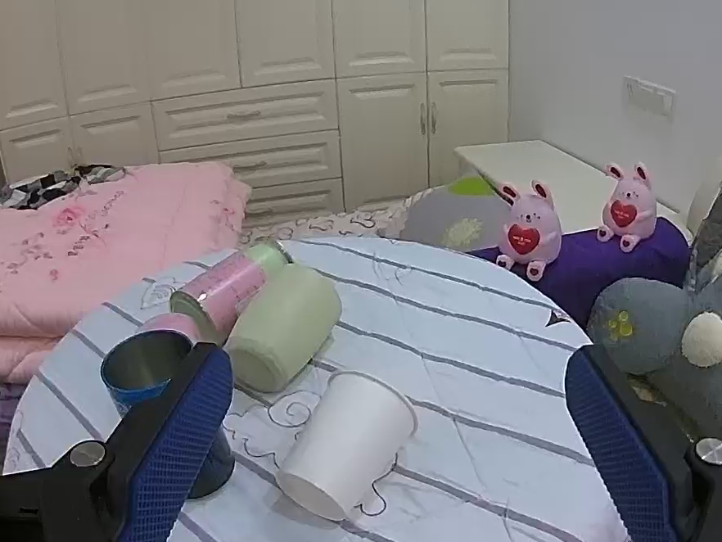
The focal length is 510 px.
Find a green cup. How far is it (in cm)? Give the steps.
Position in the image: (284, 324)
Edge pixels: (248, 304), (313, 355)
Size in pixels = sqrt((313 - 248)**2 + (355 - 304)**2) = 83 px
Real size ~ 7.2 cm
Distance = focal length * real size / size in pixels = 510 * 7.2 / 83 = 44.2 cm
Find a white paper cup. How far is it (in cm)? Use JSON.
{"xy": [353, 435], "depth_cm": 29.4}
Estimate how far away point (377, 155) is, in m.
2.23
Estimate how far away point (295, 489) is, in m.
0.28
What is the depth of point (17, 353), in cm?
79.3
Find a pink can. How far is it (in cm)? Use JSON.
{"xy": [225, 287], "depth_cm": 46.3}
